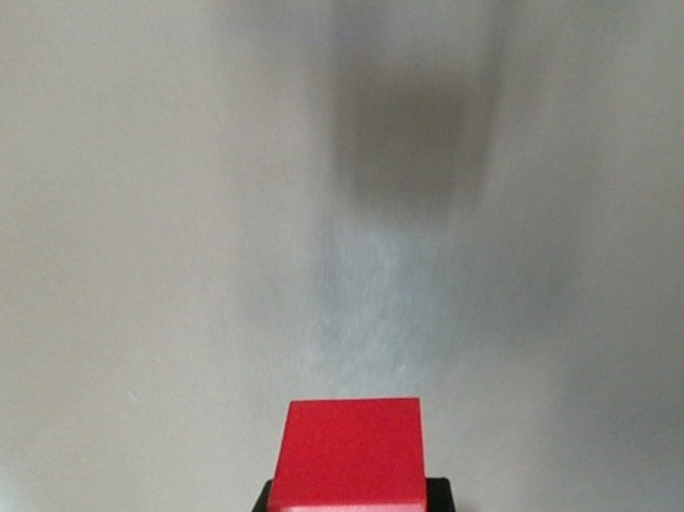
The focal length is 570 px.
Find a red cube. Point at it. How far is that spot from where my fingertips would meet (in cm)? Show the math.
Where the fingertips would meet: at (357, 508), depth ~ 16.4 cm
Red cube: at (347, 505), depth ~ 12.7 cm
Ahead = object depth - fingertip depth = 12.7 - 16.4 = -3.7 cm
Right of the fingertips ~ 0.0 cm
Down from the fingertips ~ -1.4 cm
Straight-line distance = sqrt(ahead**2 + right**2 + down**2) = sqrt((-3.7)**2 + 0.0**2 + (-1.4)**2) = 4.0 cm
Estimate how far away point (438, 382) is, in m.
0.26
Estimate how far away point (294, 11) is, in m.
0.17
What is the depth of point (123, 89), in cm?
18.5
